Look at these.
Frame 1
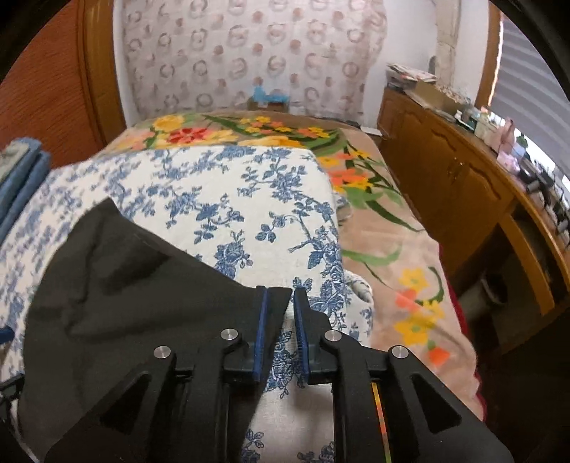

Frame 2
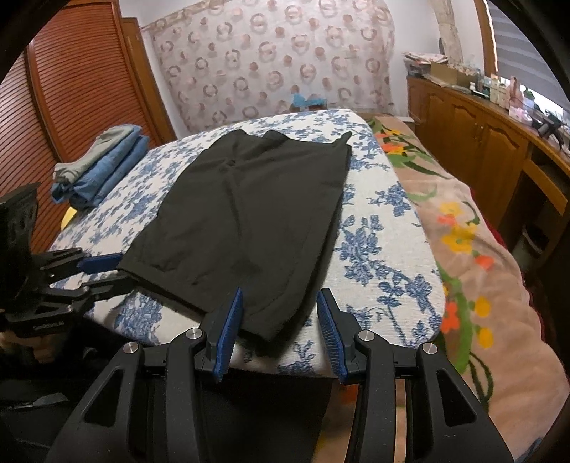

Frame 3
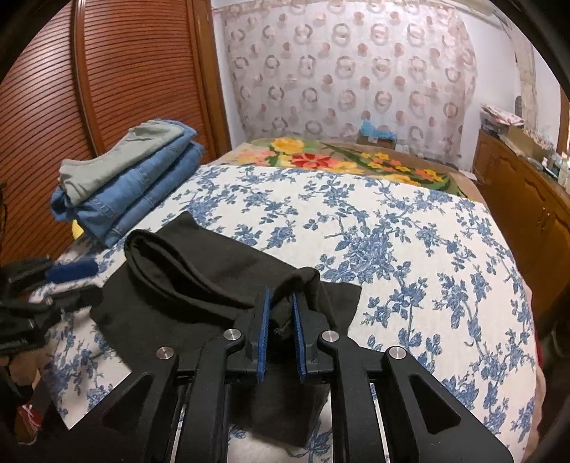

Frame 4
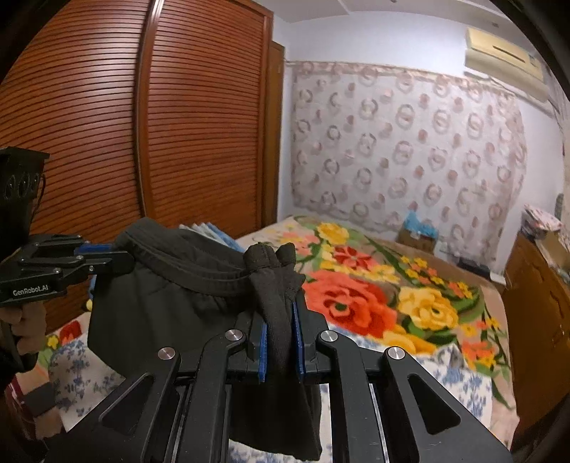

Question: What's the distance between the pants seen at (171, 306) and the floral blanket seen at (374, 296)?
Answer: ~83.6 cm

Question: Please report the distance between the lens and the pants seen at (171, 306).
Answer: ~14.5 cm

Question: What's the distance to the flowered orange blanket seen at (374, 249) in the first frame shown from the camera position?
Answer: ~51.3 cm

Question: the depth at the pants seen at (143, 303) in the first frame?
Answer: ~12.6 cm

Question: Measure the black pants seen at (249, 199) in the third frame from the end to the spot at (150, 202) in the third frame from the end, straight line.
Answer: ~18.2 cm

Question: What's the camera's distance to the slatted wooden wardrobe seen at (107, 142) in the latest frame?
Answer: ~55.0 cm

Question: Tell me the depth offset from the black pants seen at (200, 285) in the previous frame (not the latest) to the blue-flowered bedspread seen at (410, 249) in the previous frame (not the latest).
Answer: ~6.1 cm

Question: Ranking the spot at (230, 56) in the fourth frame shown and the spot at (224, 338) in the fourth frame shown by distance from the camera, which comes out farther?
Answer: The spot at (230, 56) in the fourth frame shown

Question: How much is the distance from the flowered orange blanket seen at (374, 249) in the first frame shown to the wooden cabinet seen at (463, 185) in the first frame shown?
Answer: ~77.1 cm

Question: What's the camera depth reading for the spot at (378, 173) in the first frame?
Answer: ~77.2 cm

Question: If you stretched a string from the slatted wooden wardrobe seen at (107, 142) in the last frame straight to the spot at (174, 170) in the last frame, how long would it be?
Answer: ~31.9 cm

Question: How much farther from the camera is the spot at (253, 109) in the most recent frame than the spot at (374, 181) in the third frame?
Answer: 74.4 cm

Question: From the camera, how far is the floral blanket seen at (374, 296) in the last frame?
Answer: ~81.1 cm

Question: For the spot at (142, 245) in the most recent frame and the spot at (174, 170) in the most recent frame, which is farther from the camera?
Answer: The spot at (174, 170) in the most recent frame

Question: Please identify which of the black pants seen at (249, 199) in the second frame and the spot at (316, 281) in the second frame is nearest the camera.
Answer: The spot at (316, 281) in the second frame

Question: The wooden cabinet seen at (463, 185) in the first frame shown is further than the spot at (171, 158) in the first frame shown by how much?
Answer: ~51.5 cm

